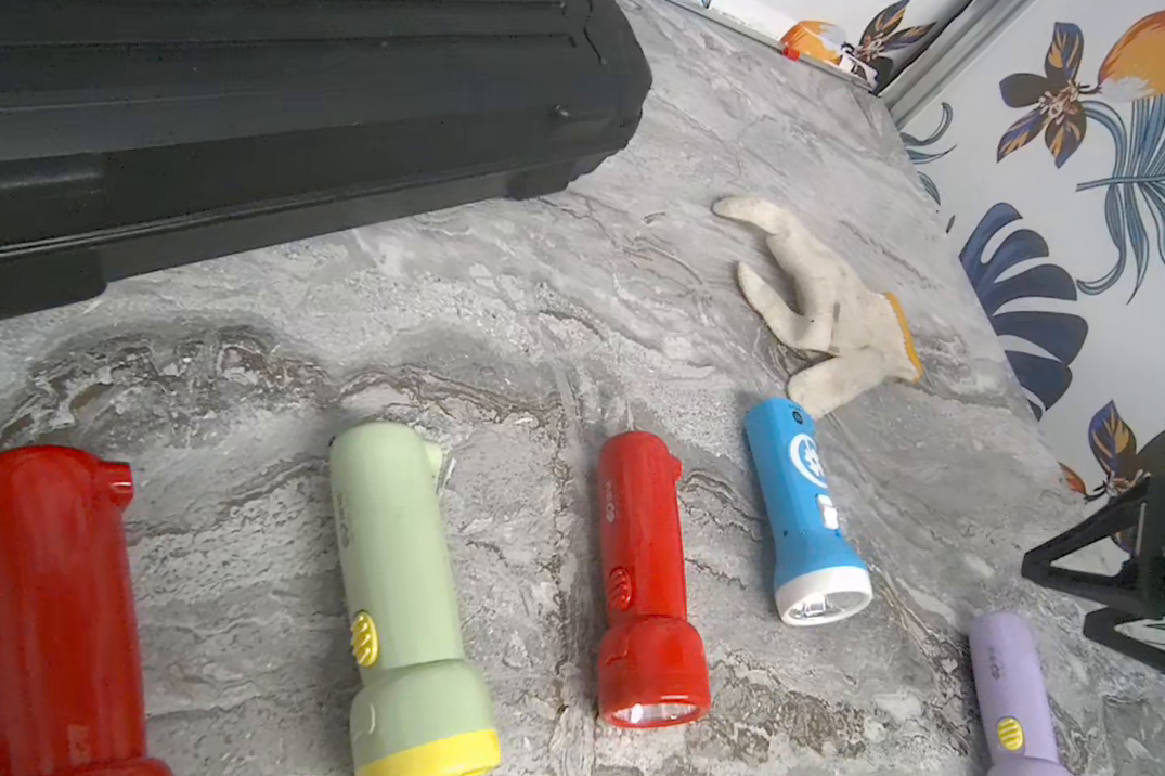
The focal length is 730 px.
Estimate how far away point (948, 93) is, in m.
0.81
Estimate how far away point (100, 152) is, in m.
0.20
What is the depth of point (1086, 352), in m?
0.70
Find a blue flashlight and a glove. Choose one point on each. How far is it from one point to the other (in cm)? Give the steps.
Blue flashlight: pixel (819, 574), depth ≈ 35.6 cm
Glove: pixel (848, 322), depth ≈ 50.0 cm
Gap across the image ≈ 15.8 cm
Depth gap = 50.0 - 35.6 = 14.4 cm
Total distance = sqrt(gap across the image^2 + depth gap^2) = sqrt(15.8^2 + 14.4^2) = 21.4 cm
